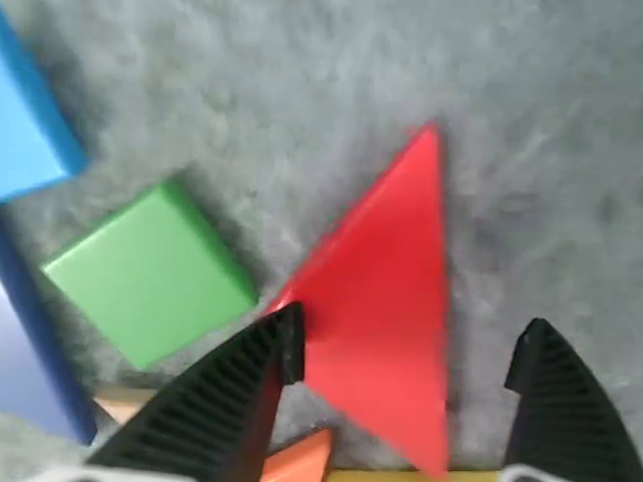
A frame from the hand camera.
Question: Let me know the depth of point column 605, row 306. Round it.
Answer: 12 centimetres

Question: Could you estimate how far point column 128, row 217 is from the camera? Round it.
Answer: 11 centimetres

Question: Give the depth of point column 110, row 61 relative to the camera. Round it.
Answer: 10 centimetres

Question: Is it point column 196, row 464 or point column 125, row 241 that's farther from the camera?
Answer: point column 125, row 241

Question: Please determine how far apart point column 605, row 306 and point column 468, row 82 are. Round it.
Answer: 6 centimetres

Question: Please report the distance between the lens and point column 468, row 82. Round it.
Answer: 11 centimetres

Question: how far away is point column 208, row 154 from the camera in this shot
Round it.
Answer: 11 centimetres

